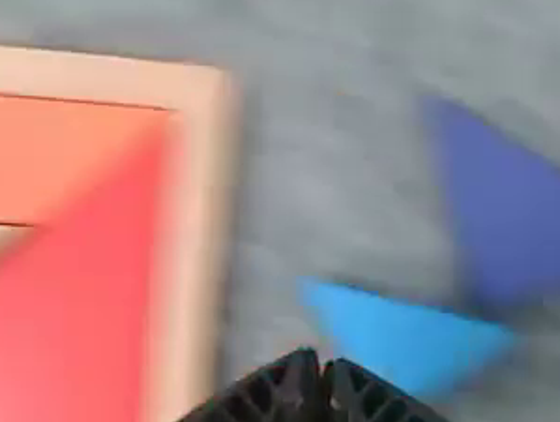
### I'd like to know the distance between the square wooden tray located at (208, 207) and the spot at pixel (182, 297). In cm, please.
I'd say 2.0 centimetres.

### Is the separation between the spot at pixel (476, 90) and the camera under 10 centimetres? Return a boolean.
False

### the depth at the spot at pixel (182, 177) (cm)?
18.1 centimetres or so.

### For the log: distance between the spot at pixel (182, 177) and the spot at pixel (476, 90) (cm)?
approx 7.0 centimetres

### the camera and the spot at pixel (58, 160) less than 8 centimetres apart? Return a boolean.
False

